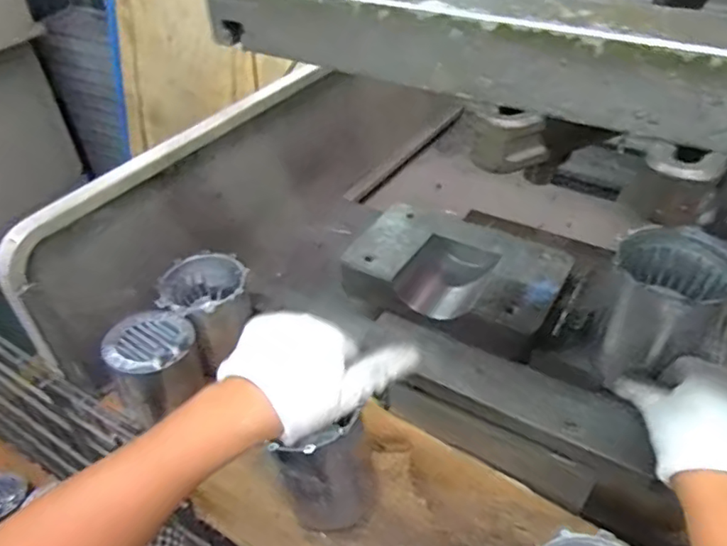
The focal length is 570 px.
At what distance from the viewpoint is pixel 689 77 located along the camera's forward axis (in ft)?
0.779

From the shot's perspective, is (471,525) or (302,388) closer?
(302,388)

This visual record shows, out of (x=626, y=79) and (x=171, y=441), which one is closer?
(x=626, y=79)

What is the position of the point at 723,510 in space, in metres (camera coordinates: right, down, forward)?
(0.224, 0.148, 0.349)

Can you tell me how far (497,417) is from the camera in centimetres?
51.6

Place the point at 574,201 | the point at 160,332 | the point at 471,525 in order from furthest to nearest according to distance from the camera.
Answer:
the point at 574,201 > the point at 160,332 > the point at 471,525

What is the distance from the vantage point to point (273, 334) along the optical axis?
0.417 metres

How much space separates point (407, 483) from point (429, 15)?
1.413 ft

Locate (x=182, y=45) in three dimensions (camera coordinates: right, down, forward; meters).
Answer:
(-0.559, -0.702, 1.787)

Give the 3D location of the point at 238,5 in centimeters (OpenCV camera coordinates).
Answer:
(-7.5, -16.0, 34.9)

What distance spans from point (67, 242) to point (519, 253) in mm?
455

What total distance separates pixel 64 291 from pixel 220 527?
0.281m

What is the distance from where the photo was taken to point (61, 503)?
0.340m

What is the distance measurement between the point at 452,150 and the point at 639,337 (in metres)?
0.808

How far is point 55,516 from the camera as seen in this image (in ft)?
1.100

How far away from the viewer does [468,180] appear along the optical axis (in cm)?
115.8

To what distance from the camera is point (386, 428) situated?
596 mm

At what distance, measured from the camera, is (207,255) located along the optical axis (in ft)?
2.121

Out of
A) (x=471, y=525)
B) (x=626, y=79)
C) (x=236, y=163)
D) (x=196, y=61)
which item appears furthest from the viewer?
(x=196, y=61)

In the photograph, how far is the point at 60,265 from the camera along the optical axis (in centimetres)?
55.4

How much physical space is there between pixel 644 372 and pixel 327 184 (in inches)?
23.27

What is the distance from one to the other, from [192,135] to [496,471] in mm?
483

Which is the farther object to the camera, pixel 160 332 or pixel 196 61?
pixel 196 61
